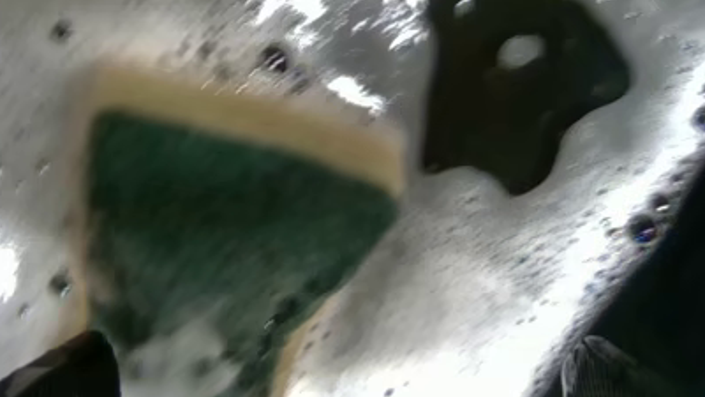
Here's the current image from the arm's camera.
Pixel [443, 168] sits 12.4 centimetres from the camera.
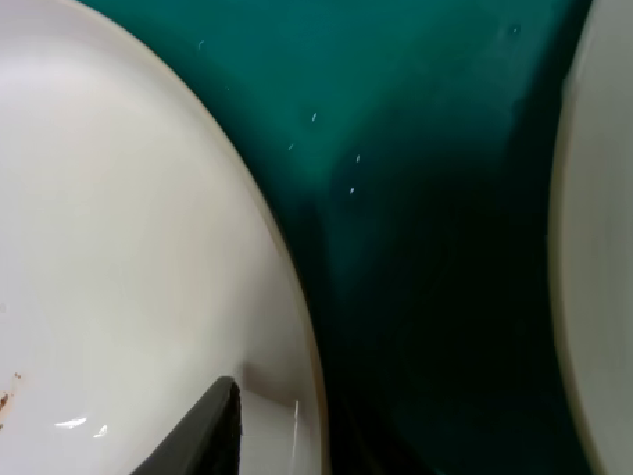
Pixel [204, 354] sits 10.9 centimetres from the camera.
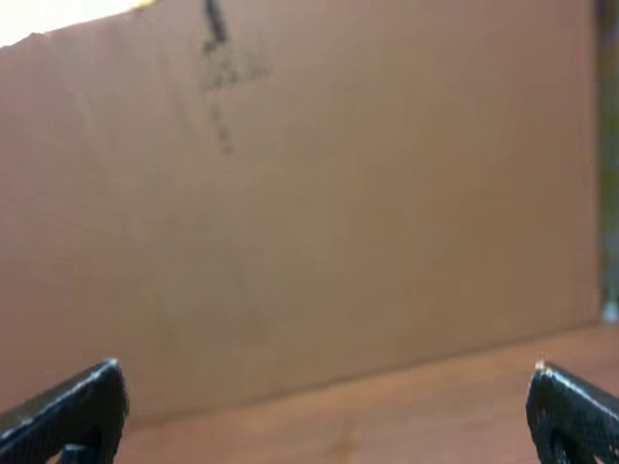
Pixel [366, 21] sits 61.8 centimetres from the camera.
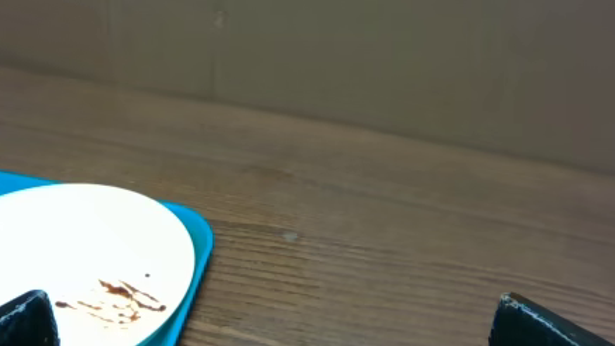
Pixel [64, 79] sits 62.7 centimetres from the camera.
